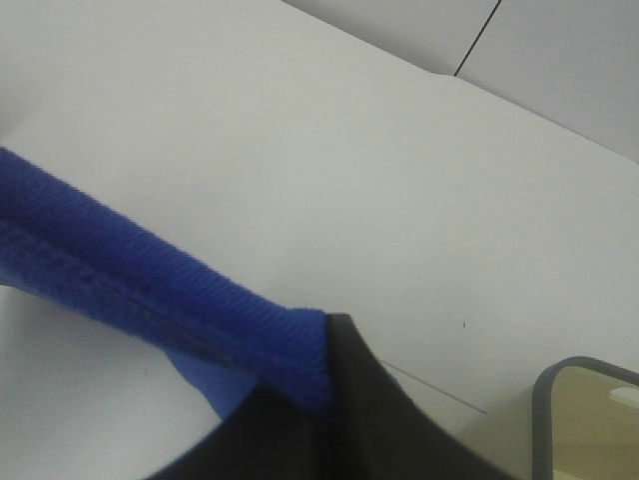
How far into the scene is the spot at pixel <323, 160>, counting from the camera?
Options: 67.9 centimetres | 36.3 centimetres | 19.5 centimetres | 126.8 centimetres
67.9 centimetres
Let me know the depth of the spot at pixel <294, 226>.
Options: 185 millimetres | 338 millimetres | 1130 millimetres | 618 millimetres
618 millimetres
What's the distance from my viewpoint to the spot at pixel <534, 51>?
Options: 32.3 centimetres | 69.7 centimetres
69.7 centimetres
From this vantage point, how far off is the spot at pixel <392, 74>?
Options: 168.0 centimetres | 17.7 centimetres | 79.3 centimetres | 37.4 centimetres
79.3 centimetres
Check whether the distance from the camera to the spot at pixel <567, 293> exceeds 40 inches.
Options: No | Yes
No
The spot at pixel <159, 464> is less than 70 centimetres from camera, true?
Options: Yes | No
Yes
